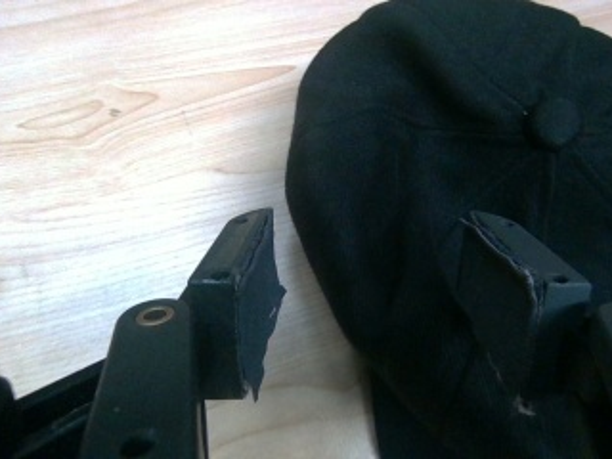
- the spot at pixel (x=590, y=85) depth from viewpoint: 7 in
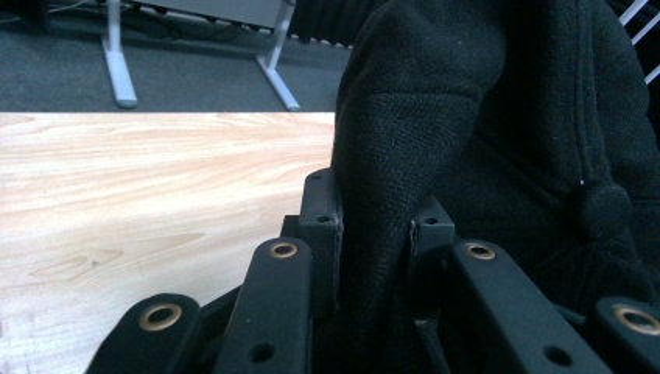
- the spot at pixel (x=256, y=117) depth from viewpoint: 20 in
